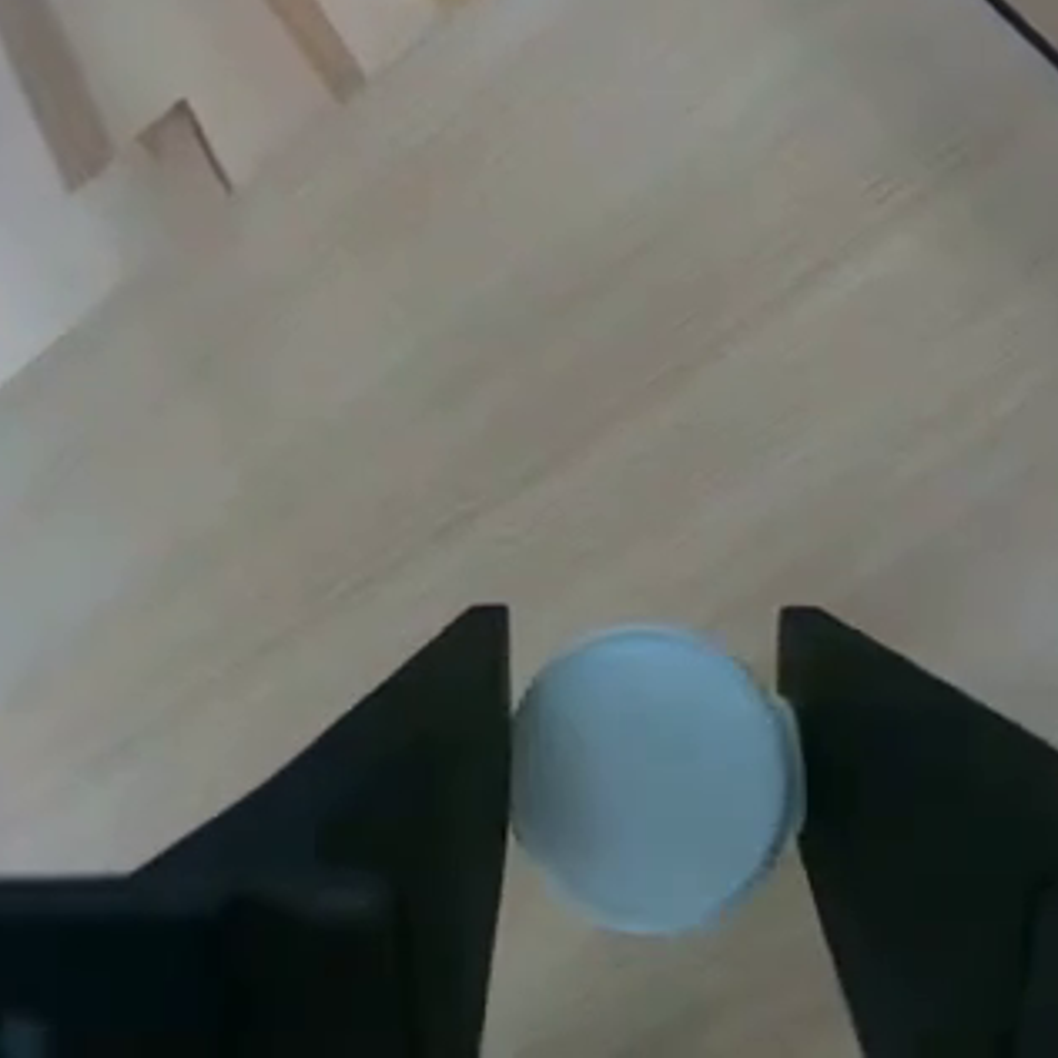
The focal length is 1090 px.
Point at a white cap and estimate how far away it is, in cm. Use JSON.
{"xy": [637, 781], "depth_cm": 9.4}
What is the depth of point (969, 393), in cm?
15.3
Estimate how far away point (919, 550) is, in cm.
15.0
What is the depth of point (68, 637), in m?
0.202
